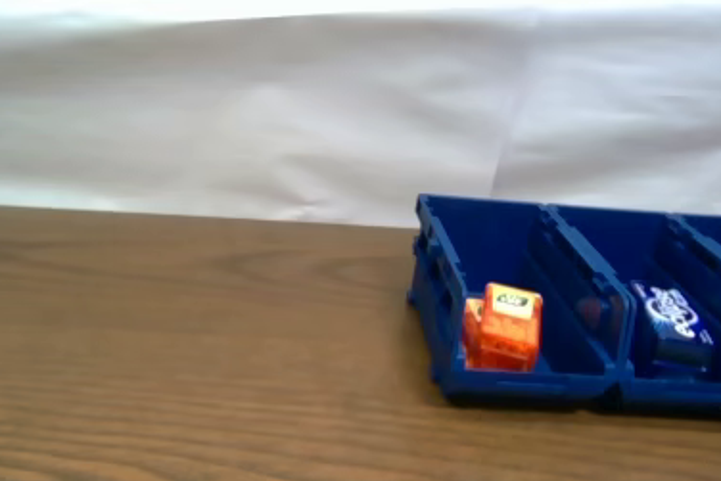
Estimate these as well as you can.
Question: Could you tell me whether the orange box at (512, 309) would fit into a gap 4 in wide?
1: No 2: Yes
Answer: 2: Yes

